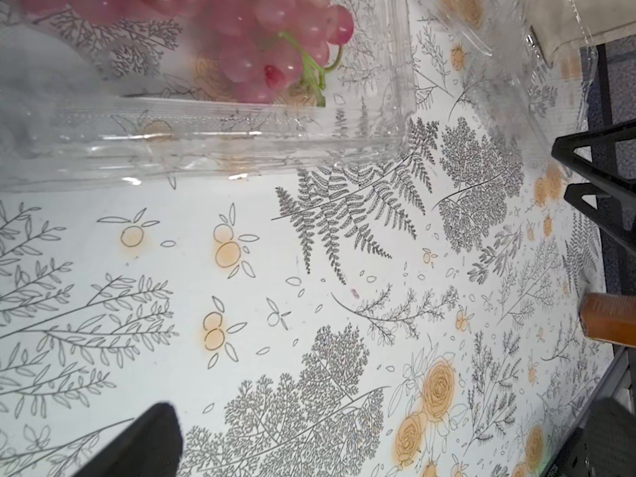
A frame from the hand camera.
Which one, up or down in the camera frame, makes the tool point straight at the container at 46,101? Tell me briefly. -> Up from the camera's view.
what's the forward distance to the container at 46,101 from the fingertips along the tool axis
I need it in cm. Tell me briefly. -> The container at 46,101: 9.0 centimetres.
gripper to the container at 46,101: go left or go right? Answer in a sentence. -> The answer is left.
